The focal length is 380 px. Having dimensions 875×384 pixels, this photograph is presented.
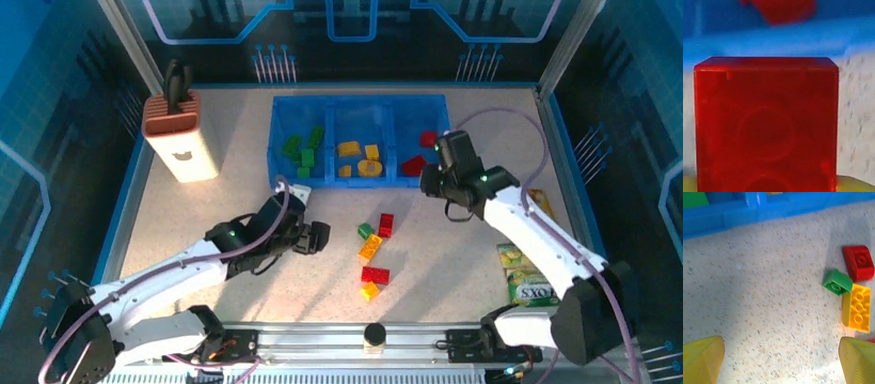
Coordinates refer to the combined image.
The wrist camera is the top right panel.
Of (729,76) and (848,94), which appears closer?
(729,76)

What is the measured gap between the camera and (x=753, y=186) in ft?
0.255

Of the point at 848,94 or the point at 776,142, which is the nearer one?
the point at 776,142

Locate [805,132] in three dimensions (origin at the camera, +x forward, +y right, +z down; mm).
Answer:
(76, 5, 7)

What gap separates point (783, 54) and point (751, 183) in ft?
0.430

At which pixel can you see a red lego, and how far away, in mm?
(766, 152), 76 mm

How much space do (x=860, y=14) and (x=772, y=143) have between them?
7.29 inches

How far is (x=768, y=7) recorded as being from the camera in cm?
23.4

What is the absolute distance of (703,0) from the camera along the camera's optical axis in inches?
10.17

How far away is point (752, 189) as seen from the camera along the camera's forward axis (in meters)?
0.078

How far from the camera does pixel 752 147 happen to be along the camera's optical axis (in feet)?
0.250

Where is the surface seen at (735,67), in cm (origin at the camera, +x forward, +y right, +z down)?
(7.3, -0.9, -0.6)

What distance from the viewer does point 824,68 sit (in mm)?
74

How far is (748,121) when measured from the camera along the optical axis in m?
0.075

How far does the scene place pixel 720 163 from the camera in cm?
7.7

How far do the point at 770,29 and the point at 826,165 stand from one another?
135 millimetres

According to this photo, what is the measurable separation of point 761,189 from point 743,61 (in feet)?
0.085
